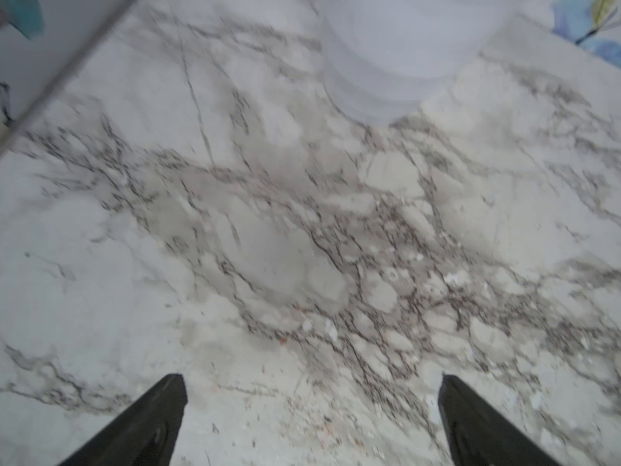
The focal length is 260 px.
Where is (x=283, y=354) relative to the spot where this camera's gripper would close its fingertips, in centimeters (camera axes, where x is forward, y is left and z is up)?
(8.6, 1.8, -2.7)

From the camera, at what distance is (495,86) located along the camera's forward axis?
0.888 feet

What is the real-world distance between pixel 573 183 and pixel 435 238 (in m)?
0.155

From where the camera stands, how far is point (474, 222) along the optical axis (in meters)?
0.225

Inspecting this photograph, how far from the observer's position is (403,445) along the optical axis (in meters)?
0.175

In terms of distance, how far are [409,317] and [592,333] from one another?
156 millimetres

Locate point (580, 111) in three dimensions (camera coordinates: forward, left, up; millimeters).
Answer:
(276, -280, 119)

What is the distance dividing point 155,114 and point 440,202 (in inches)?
9.76

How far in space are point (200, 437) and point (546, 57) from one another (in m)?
0.463

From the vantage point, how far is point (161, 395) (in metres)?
0.081

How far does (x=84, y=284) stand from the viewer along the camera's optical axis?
17.5 cm

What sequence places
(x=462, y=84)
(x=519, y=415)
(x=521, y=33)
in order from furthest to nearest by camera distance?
(x=521, y=33)
(x=462, y=84)
(x=519, y=415)

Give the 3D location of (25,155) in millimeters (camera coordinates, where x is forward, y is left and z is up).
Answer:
(192, 211, 54)

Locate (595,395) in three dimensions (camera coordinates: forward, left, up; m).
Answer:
(0.200, -0.219, -0.117)

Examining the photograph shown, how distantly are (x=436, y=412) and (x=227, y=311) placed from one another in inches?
6.36

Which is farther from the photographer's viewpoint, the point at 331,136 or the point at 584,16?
the point at 584,16

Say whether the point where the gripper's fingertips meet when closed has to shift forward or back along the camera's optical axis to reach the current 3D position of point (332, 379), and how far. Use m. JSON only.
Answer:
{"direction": "forward", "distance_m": 0.086}

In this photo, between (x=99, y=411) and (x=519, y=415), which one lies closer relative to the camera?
(x=99, y=411)

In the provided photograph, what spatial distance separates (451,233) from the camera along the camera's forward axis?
0.220m

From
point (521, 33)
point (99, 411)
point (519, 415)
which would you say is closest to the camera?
point (99, 411)

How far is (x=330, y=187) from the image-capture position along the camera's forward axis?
8.53 inches

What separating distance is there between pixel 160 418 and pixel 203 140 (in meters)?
0.187

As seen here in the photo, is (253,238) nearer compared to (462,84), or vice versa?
(253,238)

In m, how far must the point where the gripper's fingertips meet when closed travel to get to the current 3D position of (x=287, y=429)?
0.103

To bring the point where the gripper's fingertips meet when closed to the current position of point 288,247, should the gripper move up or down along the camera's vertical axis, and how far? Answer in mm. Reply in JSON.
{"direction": "up", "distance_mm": 42}

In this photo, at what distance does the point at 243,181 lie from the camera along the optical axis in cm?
20.8

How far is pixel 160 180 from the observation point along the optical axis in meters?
0.200
